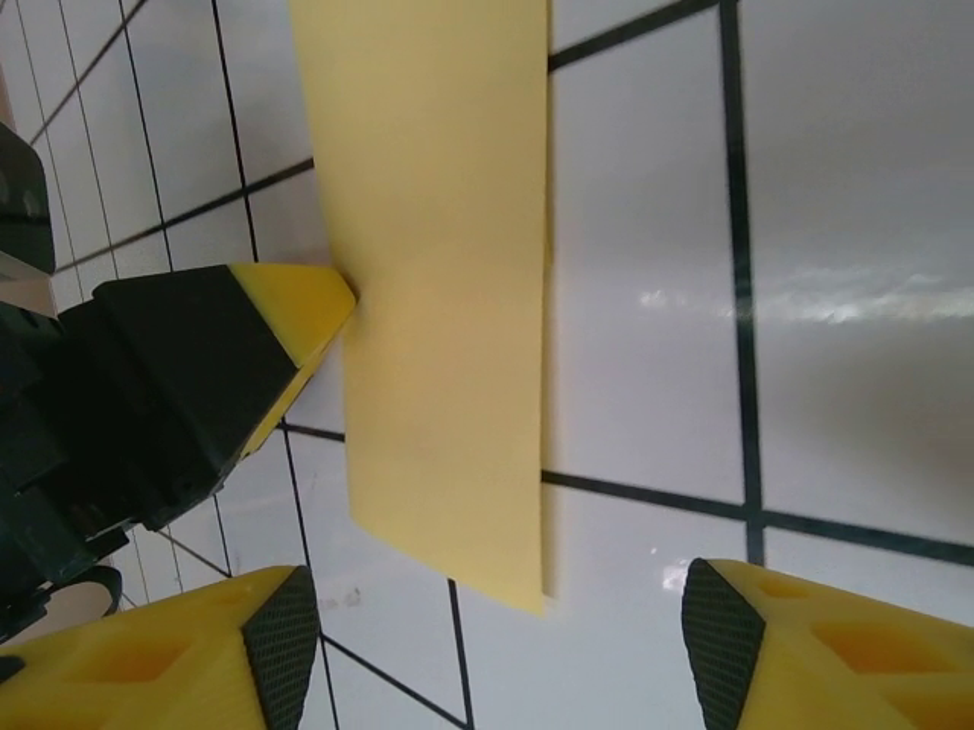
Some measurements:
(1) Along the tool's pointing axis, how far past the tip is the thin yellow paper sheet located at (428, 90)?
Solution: 112 mm
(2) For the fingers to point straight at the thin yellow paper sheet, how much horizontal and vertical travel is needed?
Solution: 18 mm left; 68 mm up
